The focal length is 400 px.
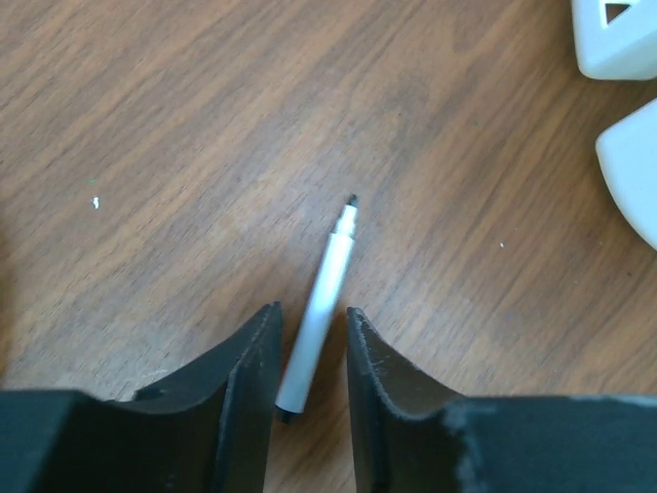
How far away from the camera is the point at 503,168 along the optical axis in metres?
0.163

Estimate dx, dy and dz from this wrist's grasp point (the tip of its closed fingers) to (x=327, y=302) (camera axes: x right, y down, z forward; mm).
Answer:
(6, -5, -4)

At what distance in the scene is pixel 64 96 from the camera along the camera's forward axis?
139 millimetres

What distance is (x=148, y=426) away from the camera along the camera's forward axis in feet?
0.141

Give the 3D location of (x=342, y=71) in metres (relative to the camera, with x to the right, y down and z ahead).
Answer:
(0.003, -0.069, 0.155)

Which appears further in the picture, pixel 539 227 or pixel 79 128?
pixel 539 227

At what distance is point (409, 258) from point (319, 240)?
3.5 cm

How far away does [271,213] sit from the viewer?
148 mm

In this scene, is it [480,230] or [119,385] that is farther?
[480,230]

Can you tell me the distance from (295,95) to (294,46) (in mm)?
19

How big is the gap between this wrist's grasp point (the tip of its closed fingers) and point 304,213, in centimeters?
3.8

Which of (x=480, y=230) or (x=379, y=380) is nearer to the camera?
(x=379, y=380)

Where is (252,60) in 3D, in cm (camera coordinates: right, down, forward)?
(-3.1, -7.2, 15.0)

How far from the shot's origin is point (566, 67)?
171 mm

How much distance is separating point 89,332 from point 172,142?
7.2 centimetres

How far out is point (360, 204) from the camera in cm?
15.3

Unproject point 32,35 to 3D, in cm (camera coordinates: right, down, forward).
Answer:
(-10.6, -7.5, 13.8)

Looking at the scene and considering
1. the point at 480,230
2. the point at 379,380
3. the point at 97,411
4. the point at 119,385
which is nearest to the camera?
the point at 97,411

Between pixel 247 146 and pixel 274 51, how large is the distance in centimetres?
3.8

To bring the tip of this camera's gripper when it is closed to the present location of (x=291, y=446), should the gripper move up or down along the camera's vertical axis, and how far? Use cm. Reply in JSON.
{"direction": "down", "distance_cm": 4.7}

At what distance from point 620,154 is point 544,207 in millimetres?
33

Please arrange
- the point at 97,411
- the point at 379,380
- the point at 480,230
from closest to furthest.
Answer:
the point at 97,411
the point at 379,380
the point at 480,230

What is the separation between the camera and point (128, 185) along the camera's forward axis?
14.1cm

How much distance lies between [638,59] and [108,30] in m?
0.190

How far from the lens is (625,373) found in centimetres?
16.7

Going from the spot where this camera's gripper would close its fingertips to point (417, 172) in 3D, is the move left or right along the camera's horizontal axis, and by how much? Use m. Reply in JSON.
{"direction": "right", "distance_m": 0.041}

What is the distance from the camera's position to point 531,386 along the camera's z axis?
0.160 m
